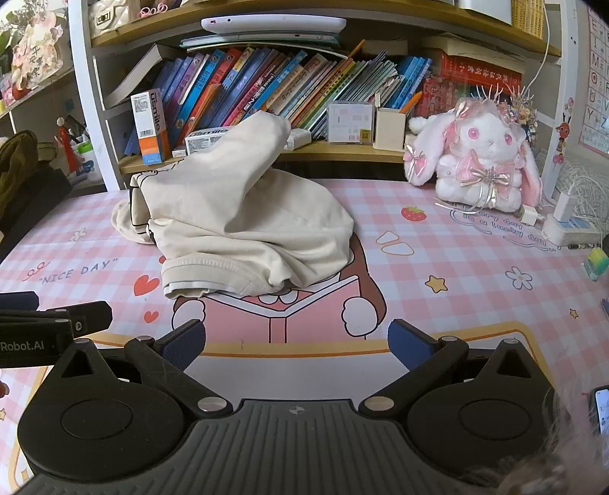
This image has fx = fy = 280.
What's the camera depth reading for the pink checked mat near (x=457, y=267)? Round it.
Answer:
approximately 29 centimeters
In this photo, does the spot at (x=216, y=62) lie less than 100 centimeters from the point the shot was taken from? Answer yes or no.
Answer:
yes
Find the depth of the spot at (x=73, y=165). Round it.
Answer:
approximately 49 centimeters
I'm trying to tell which is farther from the camera, the spot at (x=322, y=348) or the spot at (x=137, y=37).
Answer:
the spot at (x=137, y=37)
For the spot at (x=340, y=443) and the spot at (x=354, y=199), whose distance to the camera is larger?
Answer:
the spot at (x=354, y=199)
Any idea how far the spot at (x=216, y=62) is from the pink checked mat near (x=457, y=267)? Round it.
Answer:
approximately 51 centimeters
Please compute the straight-line distance between the spot at (x=137, y=37) and the spot at (x=340, y=443). Round it.
Answer:
approximately 67 centimeters
Please tell me the depth of the spot at (x=52, y=259) as seen from the camera. Round it.
Answer:
approximately 33 centimeters
